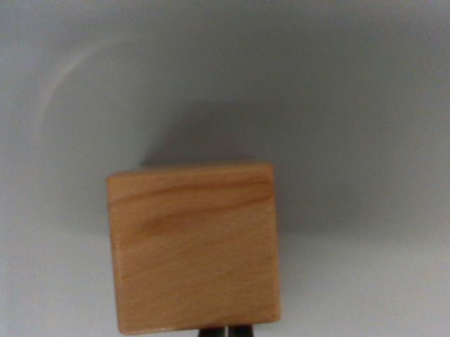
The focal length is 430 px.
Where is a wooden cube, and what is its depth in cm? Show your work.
Location: (194, 231)
Opposite edges: (112, 253), (276, 240)
Size in pixels = sqrt((276 - 112)**2 + (253 - 240)**2) = 165 px
Actual size ~ 4.3 cm
Distance = focal length * actual size / size in pixels = 430 * 4.3 / 165 = 11.2 cm
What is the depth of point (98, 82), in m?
0.15
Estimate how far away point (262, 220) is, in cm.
11.2
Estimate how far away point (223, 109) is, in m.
0.15
